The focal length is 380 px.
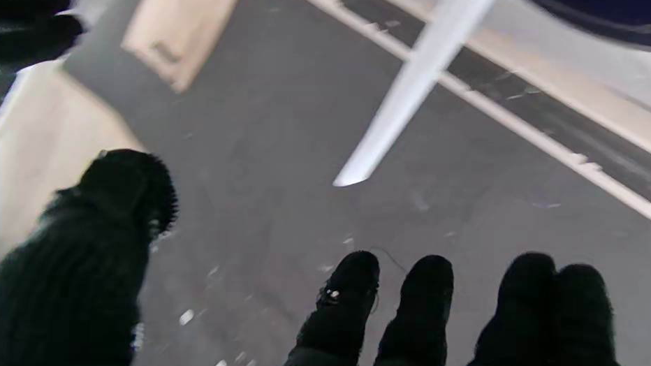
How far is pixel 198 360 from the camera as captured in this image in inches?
26.81

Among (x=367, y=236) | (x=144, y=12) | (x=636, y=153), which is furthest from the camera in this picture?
(x=144, y=12)

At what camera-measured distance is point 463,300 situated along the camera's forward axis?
1.596 ft

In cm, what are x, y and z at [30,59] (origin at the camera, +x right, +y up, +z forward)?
(-18.8, 7.8, 26.1)

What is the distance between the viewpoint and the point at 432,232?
51.4cm

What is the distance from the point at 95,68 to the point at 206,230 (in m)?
0.472

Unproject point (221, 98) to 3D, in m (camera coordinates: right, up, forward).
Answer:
(-0.184, 0.151, 0.707)

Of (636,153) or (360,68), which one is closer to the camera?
(636,153)

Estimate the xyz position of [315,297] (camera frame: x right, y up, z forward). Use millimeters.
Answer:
(-14, -177, 588)

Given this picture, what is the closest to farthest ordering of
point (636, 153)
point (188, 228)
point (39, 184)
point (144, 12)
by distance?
point (636, 153) < point (188, 228) < point (144, 12) < point (39, 184)

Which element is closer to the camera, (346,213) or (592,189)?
(592,189)

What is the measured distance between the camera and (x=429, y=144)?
20.76 inches

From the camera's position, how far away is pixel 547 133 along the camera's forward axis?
1.498ft

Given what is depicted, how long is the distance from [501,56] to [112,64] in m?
0.772

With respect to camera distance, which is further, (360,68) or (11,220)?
(11,220)

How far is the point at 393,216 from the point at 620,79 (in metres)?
0.309

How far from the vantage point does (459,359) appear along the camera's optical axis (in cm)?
48.3

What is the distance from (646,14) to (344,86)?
0.405m

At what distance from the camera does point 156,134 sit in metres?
0.773

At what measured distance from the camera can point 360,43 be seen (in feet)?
1.945

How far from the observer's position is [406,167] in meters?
0.541

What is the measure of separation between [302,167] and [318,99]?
4.38 inches

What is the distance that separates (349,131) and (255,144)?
17.3 centimetres
